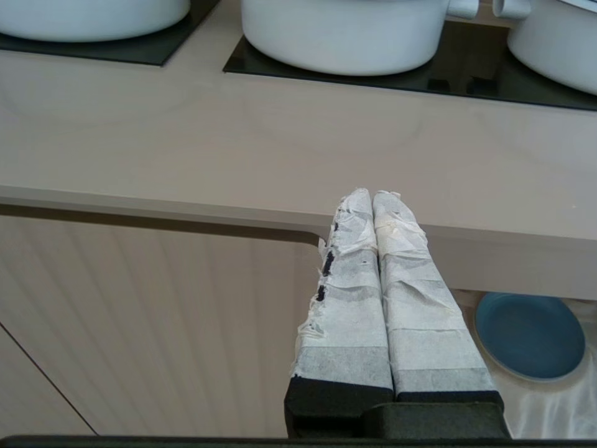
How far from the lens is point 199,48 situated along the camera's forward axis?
61.8cm

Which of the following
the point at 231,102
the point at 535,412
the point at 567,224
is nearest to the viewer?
the point at 567,224

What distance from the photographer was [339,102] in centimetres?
52.0

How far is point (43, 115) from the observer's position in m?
0.47

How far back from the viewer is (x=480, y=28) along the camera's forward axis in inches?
29.02

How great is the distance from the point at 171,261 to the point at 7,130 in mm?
222

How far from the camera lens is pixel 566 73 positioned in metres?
0.57

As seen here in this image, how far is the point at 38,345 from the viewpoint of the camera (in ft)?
1.83

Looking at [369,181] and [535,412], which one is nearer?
[369,181]

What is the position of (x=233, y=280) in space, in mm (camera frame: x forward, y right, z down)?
(426, -65, 58)

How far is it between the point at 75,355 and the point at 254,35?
1.660 feet

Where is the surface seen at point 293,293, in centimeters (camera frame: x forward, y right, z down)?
(43.1, -0.3, 7.3)

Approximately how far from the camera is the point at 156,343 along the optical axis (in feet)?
1.72

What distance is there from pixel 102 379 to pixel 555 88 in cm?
79.8

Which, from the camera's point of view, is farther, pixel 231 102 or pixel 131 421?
pixel 131 421

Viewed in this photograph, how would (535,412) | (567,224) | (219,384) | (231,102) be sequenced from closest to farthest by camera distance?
(567,224) → (231,102) → (219,384) → (535,412)

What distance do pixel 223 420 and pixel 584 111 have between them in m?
0.73

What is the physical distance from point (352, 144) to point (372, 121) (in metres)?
0.06

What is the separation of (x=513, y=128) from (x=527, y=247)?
20.1 cm

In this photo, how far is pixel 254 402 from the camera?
62.1 cm

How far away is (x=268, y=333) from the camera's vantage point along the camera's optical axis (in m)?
0.49

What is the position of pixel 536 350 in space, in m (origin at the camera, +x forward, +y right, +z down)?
(0.684, 0.428, 0.228)
